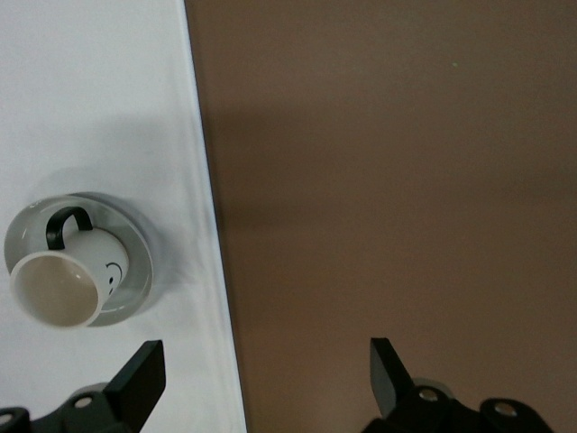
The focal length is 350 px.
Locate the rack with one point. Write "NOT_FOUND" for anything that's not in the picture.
NOT_FOUND
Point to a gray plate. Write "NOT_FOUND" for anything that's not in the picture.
(138, 261)
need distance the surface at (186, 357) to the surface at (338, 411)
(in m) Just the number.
0.250
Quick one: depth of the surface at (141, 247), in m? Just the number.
0.445
